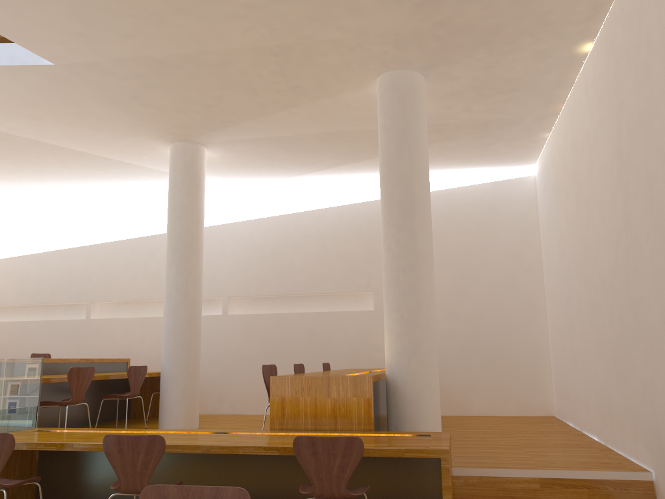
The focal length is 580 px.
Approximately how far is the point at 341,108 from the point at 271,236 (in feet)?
9.88

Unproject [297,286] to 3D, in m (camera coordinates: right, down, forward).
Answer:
(-0.50, 0.52, 8.13)

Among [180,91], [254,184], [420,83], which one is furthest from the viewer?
[254,184]

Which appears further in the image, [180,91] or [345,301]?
[345,301]

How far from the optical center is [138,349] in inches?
333

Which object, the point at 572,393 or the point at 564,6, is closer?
the point at 564,6

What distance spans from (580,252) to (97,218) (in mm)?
7135

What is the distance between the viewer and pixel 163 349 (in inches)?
251

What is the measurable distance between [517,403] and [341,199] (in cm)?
363

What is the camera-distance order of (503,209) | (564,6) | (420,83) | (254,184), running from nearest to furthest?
(564,6) < (420,83) < (503,209) < (254,184)

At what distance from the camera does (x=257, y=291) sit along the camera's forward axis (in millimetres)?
8237

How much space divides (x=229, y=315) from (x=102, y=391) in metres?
1.95

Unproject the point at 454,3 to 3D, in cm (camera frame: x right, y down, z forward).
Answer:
(85, -171, 400)

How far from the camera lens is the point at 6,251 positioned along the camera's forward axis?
369 inches

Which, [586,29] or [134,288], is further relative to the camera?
[134,288]

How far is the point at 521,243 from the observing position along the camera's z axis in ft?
25.0

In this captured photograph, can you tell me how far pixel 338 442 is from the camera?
120 inches

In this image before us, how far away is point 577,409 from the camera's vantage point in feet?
19.2

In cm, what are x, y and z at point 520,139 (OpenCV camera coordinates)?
(217, -127, 665)

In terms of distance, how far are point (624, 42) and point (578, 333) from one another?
114 inches

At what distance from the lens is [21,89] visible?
18.5 feet

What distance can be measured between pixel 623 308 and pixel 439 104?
2640 millimetres

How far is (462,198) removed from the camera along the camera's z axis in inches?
310
